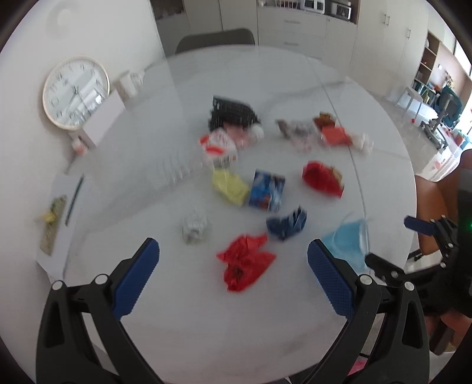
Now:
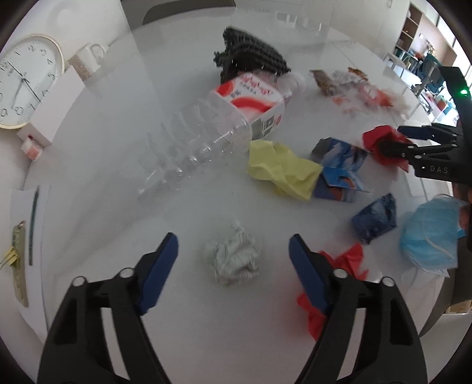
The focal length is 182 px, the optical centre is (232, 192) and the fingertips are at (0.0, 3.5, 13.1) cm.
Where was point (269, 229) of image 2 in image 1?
[216, 217]
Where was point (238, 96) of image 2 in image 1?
[209, 145]
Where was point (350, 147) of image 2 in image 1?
[270, 177]
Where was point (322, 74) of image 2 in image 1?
[284, 124]
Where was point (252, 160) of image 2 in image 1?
[213, 180]
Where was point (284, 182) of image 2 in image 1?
[226, 194]
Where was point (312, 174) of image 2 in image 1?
[241, 191]
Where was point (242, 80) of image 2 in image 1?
[215, 134]
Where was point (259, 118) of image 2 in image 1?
[218, 158]
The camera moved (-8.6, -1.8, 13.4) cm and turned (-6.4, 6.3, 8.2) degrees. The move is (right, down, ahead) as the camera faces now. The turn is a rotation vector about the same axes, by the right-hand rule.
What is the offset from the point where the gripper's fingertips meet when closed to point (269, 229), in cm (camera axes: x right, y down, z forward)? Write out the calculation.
Same point in image 1: (216, 217)
Lens distortion: small
With the camera's turn undone = (216, 217) rotated by (6.4, -6.3, -8.2) degrees = (198, 200)
Parallax in x = 198 - 269 = -71 px
Pixels from centre = 198 - 232 = -34 px
Depth = (focal length * move right - pixels from centre * move ahead) / parallax = (182 * (-8.6) - (-34) * 13.4) / (-71) = (-1565.2 - (-455.6)) / (-71) = -1109.6 / (-71) = 15.6 cm
Right of the camera = (x - centre x) * depth / focal length = (269 - 232) * 15.6 / 182 = 3.2 cm
Down from the camera = (y - centre y) * depth / focal length = (229 - 192) * 15.6 / 182 = 3.2 cm
Offset = (right, down, depth) - fingertips = (3.2, 3.2, 15.6) - (0.0, 3.5, 13.1) = (3.2, -0.3, 2.5) cm
Between the fingers? no
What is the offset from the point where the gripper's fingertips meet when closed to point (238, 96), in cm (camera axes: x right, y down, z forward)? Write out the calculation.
Same point in image 1: (209, 145)
Lens distortion: large, but it has little effect on this depth
With the camera's turn undone = (209, 145) rotated by (6.4, -6.3, -8.2) degrees = (179, 127)
Parallax in x = 179 - 238 = -59 px
Pixels from centre = 179 - 232 = -53 px
Depth = (focal length * move right - pixels from centre * move ahead) / parallax = (182 * (-8.6) - (-53) * 13.4) / (-59) = (-1565.2 - (-710.2)) / (-59) = -855 / (-59) = 14.5 cm
Right of the camera ~ 0.5 cm
Down from the camera ~ -8.5 cm
Offset = (right, down, depth) - fingertips = (0.5, -8.5, 14.5) - (0.0, 3.5, 13.1) = (0.5, -12.0, 1.4) cm
Between the fingers? no
